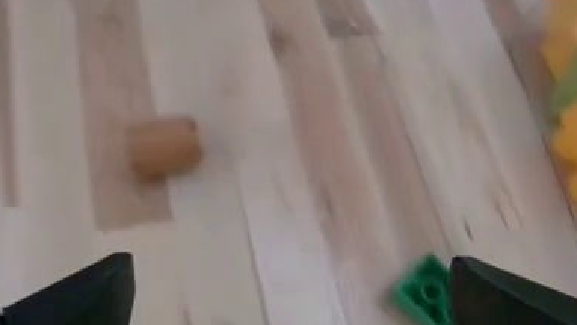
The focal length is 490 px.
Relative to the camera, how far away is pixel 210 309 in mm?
276

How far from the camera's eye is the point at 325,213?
312 mm

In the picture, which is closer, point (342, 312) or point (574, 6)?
point (342, 312)

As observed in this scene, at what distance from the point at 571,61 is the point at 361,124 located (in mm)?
151

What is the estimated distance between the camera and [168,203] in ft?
0.98

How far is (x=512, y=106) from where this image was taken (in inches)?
14.51

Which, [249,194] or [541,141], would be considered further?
[541,141]

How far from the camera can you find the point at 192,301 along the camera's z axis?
0.28 m

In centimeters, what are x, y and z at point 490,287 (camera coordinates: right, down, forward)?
(3.7, 2.3, 9.3)

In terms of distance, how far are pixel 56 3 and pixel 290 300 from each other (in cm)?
26.6

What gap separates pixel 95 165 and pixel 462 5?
30.3 centimetres

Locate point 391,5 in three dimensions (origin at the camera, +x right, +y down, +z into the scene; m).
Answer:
(0.079, -0.120, 0.391)

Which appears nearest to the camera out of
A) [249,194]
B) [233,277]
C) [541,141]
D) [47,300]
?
[47,300]

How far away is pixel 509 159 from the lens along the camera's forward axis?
0.35m

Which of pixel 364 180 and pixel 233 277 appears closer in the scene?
pixel 233 277

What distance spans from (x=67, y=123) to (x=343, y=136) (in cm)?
18.3

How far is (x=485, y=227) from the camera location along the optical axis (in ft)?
1.07

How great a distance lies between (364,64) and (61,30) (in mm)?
218

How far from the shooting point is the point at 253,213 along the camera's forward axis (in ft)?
1.00

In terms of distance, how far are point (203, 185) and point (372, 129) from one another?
12.2 cm

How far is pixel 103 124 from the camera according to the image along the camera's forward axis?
0.31 meters

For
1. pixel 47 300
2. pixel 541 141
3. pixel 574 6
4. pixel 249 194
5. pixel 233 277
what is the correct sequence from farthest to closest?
pixel 541 141 → pixel 574 6 → pixel 249 194 → pixel 233 277 → pixel 47 300

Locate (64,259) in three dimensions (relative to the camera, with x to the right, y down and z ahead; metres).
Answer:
(-0.132, 0.057, 0.274)
